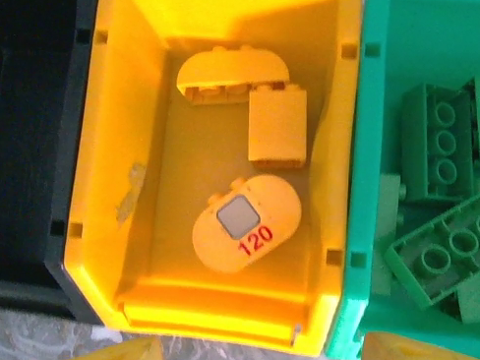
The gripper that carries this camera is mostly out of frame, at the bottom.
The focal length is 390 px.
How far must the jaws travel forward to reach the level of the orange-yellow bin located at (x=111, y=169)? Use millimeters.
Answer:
The remaining forward travel before the fingers are even with the orange-yellow bin located at (x=111, y=169) is 106mm.
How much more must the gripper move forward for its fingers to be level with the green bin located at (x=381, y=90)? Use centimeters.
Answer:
The fingertips would draw level with the green bin located at (x=381, y=90) after a forward move of 9.8cm.
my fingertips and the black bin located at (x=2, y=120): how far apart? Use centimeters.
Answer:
The gap between the jaw tips and the black bin located at (x=2, y=120) is about 26.1cm.
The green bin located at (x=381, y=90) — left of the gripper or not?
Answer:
no
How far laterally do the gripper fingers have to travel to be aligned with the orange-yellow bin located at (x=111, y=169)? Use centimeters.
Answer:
Measured left/right from the fingertips, the orange-yellow bin located at (x=111, y=169) sits 7.2cm left.
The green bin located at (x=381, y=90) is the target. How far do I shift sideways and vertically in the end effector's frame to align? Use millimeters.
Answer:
To line the gripper up with the green bin located at (x=381, y=90) in its own frame, it should move 51mm right and 48mm up.
